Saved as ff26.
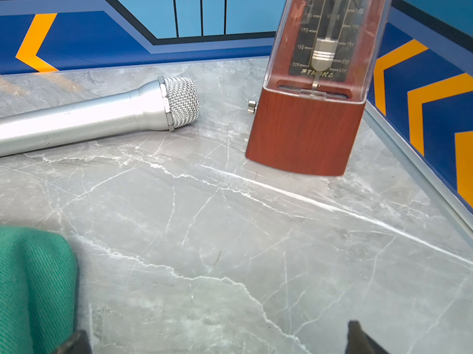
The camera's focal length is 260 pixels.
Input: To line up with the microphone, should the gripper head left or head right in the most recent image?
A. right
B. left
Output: B. left
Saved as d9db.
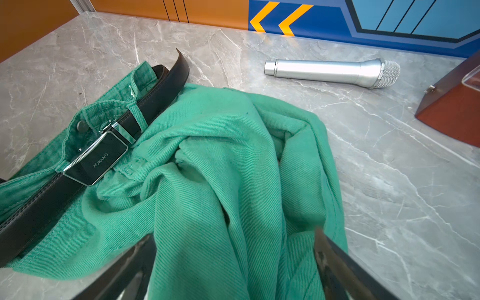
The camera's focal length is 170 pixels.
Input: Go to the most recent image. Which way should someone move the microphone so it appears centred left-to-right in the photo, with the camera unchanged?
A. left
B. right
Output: A. left
